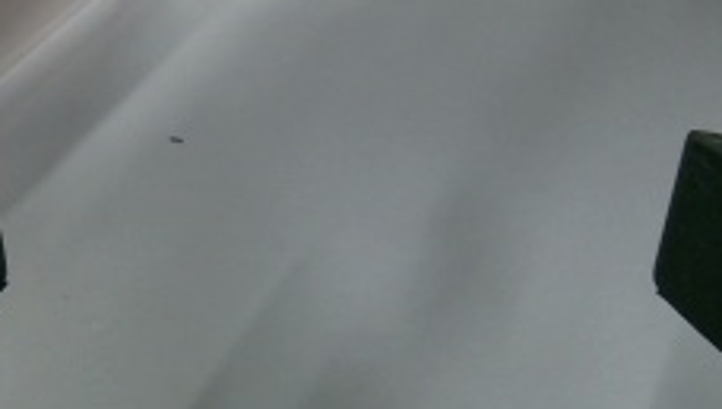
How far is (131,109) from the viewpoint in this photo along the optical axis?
0.18 meters

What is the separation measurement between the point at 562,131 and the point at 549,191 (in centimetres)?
1.9

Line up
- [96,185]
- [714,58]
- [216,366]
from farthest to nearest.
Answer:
1. [714,58]
2. [96,185]
3. [216,366]

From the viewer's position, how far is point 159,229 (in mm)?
162

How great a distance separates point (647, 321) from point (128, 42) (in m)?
0.15

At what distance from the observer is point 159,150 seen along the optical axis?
174 mm

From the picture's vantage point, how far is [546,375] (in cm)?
14.7

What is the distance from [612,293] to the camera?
15.7 centimetres

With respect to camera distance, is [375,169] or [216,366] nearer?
[216,366]

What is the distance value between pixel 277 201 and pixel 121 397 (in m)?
0.06

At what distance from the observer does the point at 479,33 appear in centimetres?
19.6

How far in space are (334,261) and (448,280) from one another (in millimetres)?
26

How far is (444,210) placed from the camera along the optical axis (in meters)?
0.17

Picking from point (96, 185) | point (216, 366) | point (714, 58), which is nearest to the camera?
point (216, 366)

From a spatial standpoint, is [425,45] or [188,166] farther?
[425,45]

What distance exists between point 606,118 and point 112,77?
0.13 metres

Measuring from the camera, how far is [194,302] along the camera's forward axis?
0.502 feet

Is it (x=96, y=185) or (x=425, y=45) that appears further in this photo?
(x=425, y=45)

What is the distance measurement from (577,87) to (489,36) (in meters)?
0.03

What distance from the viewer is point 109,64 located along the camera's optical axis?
0.19 m

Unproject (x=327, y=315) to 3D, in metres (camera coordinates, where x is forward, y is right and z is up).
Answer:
(0.153, -0.008, -0.024)

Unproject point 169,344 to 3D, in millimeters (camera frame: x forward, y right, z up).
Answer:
(148, -42, -30)

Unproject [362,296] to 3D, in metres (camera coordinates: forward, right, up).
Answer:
(0.155, 0.000, -0.020)
